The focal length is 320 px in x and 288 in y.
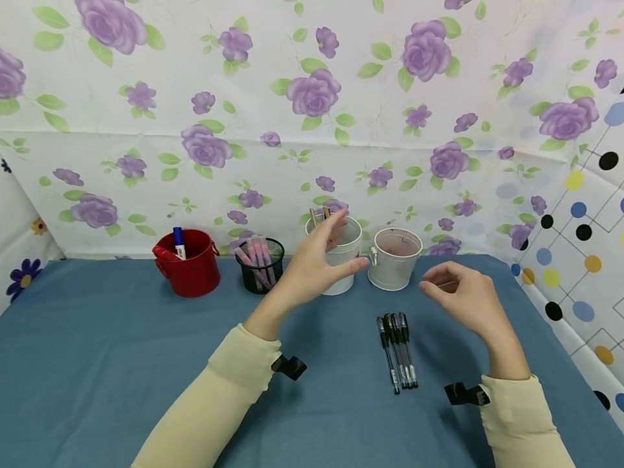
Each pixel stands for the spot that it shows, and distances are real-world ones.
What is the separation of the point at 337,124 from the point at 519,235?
1.580 feet

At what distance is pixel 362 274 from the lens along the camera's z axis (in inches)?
27.12

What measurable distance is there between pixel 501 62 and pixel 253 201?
510 mm

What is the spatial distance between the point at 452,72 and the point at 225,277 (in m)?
0.594

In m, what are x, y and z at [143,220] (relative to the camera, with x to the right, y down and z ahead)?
(-0.333, -0.030, 0.657)

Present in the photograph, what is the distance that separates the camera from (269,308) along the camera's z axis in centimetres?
41.0

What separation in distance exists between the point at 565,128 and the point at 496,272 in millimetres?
353

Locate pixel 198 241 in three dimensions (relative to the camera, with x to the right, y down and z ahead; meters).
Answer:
(-0.228, 0.018, 0.662)

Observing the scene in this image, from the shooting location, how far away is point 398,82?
0.518 metres

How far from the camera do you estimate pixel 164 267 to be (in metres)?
0.590

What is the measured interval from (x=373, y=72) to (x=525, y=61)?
253 mm

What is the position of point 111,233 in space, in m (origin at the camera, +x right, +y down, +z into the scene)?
(-0.399, -0.002, 0.668)

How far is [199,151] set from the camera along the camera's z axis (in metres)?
0.583

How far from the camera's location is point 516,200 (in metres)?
0.659

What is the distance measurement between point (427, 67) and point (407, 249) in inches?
14.77

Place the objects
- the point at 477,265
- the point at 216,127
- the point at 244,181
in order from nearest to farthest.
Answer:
the point at 216,127
the point at 244,181
the point at 477,265

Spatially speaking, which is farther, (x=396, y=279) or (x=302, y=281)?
(x=396, y=279)

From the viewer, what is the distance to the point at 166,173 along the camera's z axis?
59.8cm

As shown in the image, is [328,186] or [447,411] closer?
[447,411]

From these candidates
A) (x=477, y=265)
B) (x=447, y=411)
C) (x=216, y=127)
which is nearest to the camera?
(x=447, y=411)

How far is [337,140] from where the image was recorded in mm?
576

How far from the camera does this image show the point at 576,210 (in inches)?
21.24
